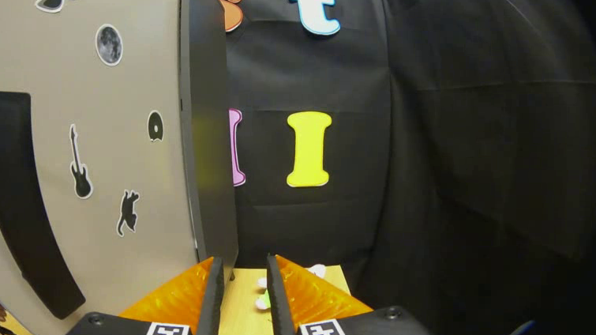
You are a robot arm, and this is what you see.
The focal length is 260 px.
> what's the real distance pixel column 174, row 228 to the door at column 65, row 114
[A] 256 millimeters
[B] 381 millimeters
A
> what's the real distance pixel column 95, row 94 to pixel column 374, row 287
[A] 1291 millimeters
[B] 2476 millimeters
A
> what's the real distance pixel column 318, row 146 to pixel column 74, row 275
[A] 2845 millimeters
[B] 904 millimeters
[C] 1324 millimeters
[D] 1941 millimeters
B
> what's the real distance pixel column 354, row 186 to pixel column 288, row 92
[A] 501 millimeters
[B] 852 millimeters
[C] 294 millimeters
[D] 1451 millimeters
A
> Taking 50 millimeters as the threshold, is the door at column 65, row 114 beyond it from the camera?
[A] Yes
[B] No
A
> Camera-to-pixel column 354, row 186 range?
[A] 1039 millimeters
[B] 1699 millimeters
A
